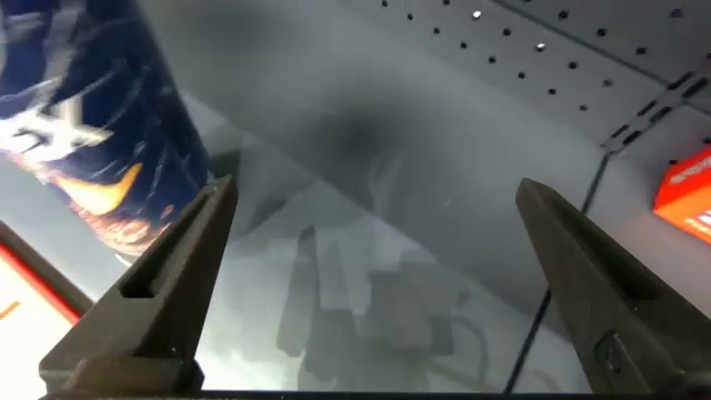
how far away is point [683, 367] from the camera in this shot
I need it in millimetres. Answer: 62 millimetres, roughly.
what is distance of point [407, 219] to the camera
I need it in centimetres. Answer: Roughly 22.6 centimetres from the viewpoint.
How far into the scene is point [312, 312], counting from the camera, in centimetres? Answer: Roughly 19.4 centimetres from the viewpoint.
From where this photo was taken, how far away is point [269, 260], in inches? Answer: Somewhere near 8.0 inches.
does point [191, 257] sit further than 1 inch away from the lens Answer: yes
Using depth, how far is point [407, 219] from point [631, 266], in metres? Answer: roughly 0.148 metres
